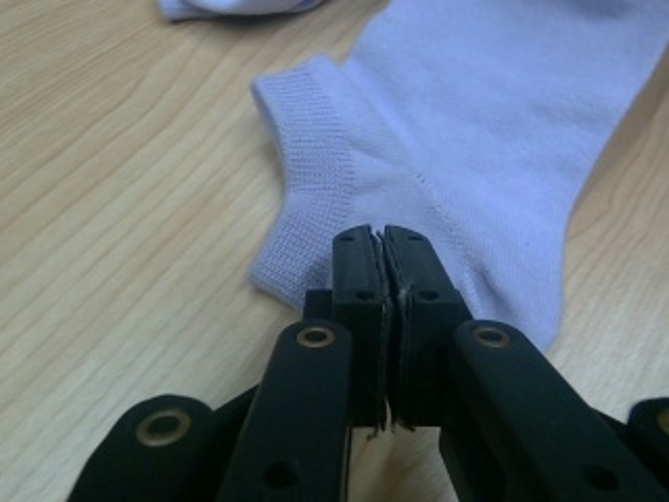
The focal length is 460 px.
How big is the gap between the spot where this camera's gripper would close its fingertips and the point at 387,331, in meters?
0.034

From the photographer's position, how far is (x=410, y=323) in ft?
0.246

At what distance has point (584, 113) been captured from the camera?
12.8 centimetres

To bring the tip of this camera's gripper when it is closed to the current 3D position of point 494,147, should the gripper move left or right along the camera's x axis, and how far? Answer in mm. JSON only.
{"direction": "right", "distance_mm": 33}

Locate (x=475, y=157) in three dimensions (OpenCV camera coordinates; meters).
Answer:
(0.037, -0.025, 0.120)

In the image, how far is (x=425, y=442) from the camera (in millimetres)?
99

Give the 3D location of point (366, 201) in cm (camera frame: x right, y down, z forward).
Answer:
(0.8, -1.2, 10.9)

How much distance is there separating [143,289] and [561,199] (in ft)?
0.355

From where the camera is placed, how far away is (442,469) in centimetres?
9.7

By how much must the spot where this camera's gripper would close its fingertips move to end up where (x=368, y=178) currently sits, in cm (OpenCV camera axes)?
(-0.1, -2.5, -0.3)

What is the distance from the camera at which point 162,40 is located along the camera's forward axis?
0.157 meters

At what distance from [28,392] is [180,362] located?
1.41 inches

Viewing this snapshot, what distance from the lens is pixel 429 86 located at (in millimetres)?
133

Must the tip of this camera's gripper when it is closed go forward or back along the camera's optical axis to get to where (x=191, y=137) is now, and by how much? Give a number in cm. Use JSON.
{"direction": "forward", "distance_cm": 2.5}

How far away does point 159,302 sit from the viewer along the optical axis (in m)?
0.115

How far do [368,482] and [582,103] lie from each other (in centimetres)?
11.6

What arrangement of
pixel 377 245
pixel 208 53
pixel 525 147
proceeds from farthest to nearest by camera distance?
pixel 208 53
pixel 525 147
pixel 377 245

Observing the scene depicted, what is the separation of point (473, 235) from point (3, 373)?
116 millimetres

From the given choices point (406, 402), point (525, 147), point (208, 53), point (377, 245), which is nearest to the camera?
point (406, 402)

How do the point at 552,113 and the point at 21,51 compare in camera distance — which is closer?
the point at 552,113

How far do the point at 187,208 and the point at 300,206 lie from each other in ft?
0.126

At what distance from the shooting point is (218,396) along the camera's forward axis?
0.104m

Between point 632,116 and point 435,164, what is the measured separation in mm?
72

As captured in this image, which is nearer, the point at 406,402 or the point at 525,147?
the point at 406,402

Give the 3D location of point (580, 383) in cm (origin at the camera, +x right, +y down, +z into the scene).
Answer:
(5.7, 3.1, 10.5)

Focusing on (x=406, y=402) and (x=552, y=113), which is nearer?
(x=406, y=402)

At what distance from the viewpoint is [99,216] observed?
0.126 meters
